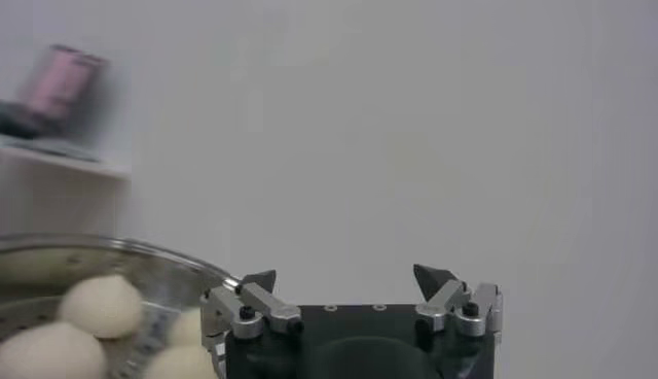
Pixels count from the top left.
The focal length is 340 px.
1. At which pixel can you see a baozi, and how far away, in cm?
(100, 303), 34.5 centimetres
2. Is point (436, 34) nearer the camera than point (62, 284) is?
no
3. How far from the camera would you say point (204, 62) is?
roughly 85.4 centimetres
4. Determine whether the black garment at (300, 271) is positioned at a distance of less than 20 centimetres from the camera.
black garment not found
